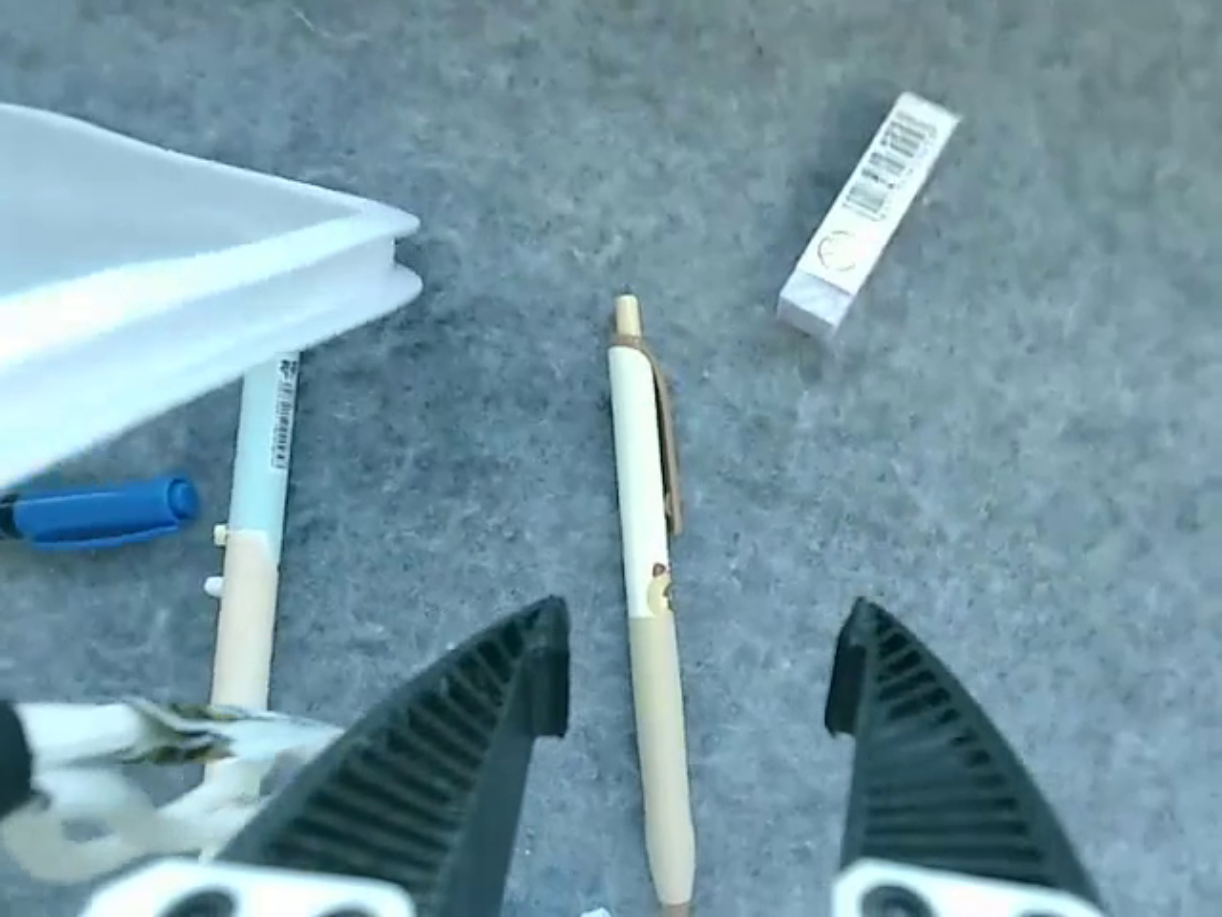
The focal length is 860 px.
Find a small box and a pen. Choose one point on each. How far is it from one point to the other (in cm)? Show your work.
Small box: pixel (867, 186), depth: about 19.8 cm
Pen: pixel (638, 575), depth: about 19.6 cm
Difference across the image: about 10.4 cm
Depth difference = 19.8 - 19.6 = 0.2 cm
Total distance = sqrt(difference across the image^2 + depth difference^2) = sqrt(10.4^2 + 0.2^2) = 10.4 cm
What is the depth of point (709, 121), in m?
0.22
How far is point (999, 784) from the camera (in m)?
0.09
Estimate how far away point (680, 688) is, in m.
0.20
